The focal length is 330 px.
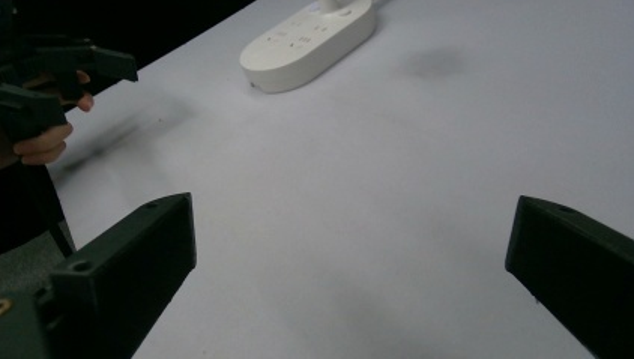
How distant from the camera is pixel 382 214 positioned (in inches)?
8.54

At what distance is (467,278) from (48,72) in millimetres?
387

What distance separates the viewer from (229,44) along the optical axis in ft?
1.61

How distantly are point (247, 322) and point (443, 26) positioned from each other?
0.35 meters

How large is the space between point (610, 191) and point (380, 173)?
13.3 centimetres

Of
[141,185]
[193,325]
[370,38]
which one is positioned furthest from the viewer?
[370,38]

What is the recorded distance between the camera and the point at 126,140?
38.3 centimetres

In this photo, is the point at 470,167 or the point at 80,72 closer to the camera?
the point at 470,167

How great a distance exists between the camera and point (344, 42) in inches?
14.08

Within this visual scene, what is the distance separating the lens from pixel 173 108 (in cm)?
40.3

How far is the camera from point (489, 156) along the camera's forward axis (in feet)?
0.73

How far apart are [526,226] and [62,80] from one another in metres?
0.39

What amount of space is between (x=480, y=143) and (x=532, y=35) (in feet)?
0.49

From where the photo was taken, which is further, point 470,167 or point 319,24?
point 319,24

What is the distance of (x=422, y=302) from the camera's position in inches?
6.83

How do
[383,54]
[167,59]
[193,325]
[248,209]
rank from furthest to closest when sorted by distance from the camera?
[167,59], [383,54], [248,209], [193,325]

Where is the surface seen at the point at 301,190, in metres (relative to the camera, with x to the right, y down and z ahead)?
(-0.012, 0.008, 0.252)

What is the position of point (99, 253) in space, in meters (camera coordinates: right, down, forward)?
(-0.043, 0.014, 0.064)

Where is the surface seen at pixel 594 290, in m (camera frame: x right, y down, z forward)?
(0.058, 0.023, 0.068)

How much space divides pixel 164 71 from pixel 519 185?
0.49 metres

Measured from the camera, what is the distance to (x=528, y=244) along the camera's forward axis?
0.08 metres

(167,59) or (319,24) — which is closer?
(319,24)

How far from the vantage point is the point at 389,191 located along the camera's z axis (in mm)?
227
